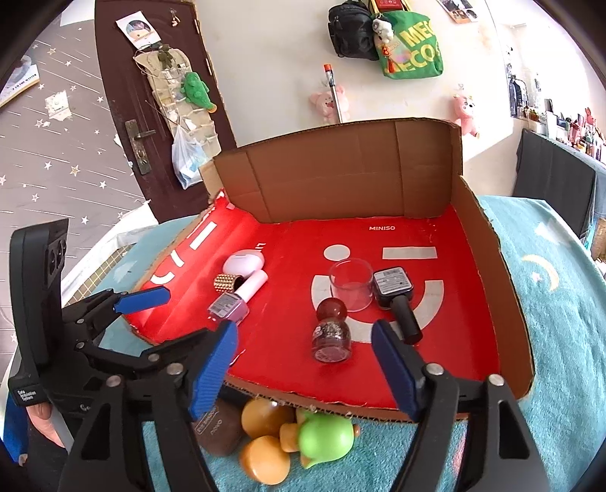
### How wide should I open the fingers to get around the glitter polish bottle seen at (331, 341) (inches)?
1.1

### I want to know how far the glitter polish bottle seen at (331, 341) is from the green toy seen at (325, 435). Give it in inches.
2.7

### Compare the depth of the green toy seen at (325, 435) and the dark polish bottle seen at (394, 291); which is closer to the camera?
green toy

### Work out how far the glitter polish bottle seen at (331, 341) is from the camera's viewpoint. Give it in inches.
6.3

